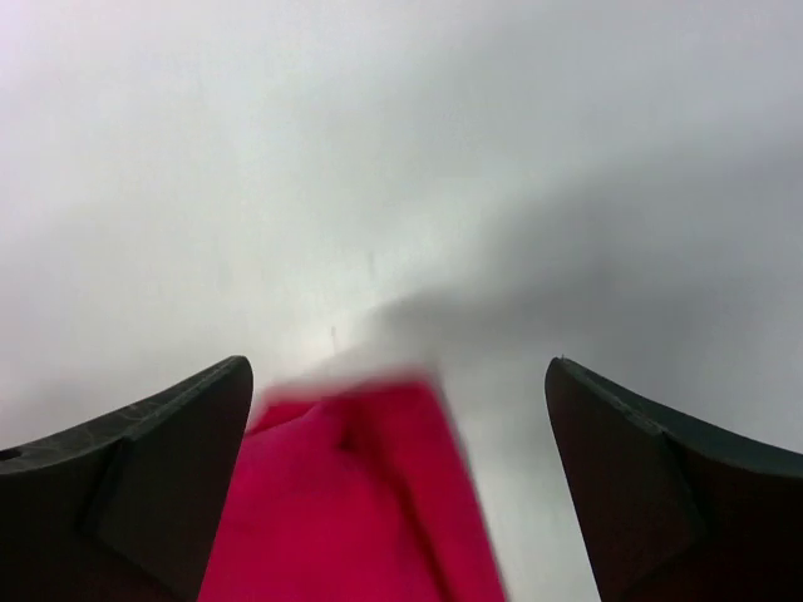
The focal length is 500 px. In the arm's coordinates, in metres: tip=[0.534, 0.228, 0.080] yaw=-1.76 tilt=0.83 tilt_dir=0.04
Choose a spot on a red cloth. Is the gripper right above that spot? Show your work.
Red cloth: pixel (353, 507)
Where the gripper would land: (430, 333)
Offset right in the image ≈ -0.031 m
Offset up in the image ≈ -0.076 m
Image right, in the arm's axes = (cos(yaw), sin(yaw)) = (cos(-1.76), sin(-1.76)) = (-0.188, -0.982)
Image up, in the arm's axes = (-sin(yaw), cos(yaw)) = (0.982, -0.188)
Move = offset right · image right + offset up · image up = -0.031 · (-0.188, -0.982) + (-0.076) · (0.982, -0.188) = (-0.069, 0.045) m
Goal = tip + move = (0.534, 0.228) + (-0.069, 0.045) = (0.465, 0.273) m
Length of the move = √((-0.069)² + 0.045²) = 0.082 m
Lined up (within 0.02 m)? 0.082 ≥ 0.02, so no
